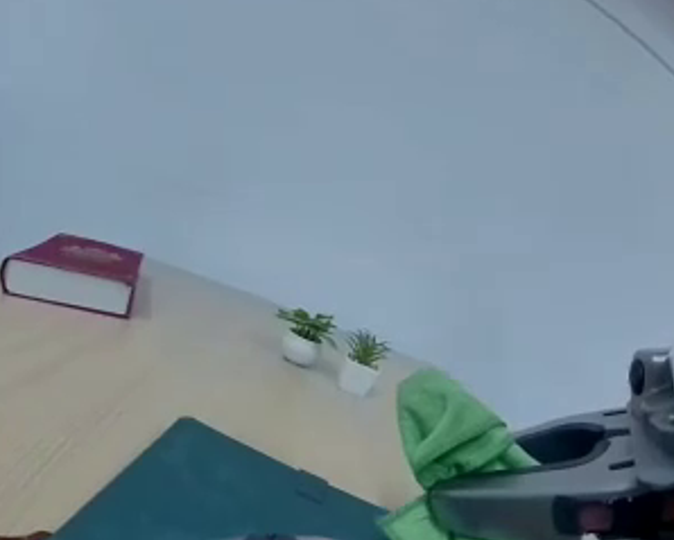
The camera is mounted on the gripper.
So which is further, the notebook seen at (193, 498) or the red book seen at (75, 272)? The red book
between the spot at pixel (229, 242) and the spot at pixel (435, 489) which is further from camera The spot at pixel (229, 242)
I need the actual distance from the notebook seen at (193, 498) to the spot at pixel (279, 229), not the on-screen one. A rough figure will do. 33 inches
Which has the lower depth value, the spot at pixel (299, 385) or the spot at pixel (433, 100)? The spot at pixel (299, 385)
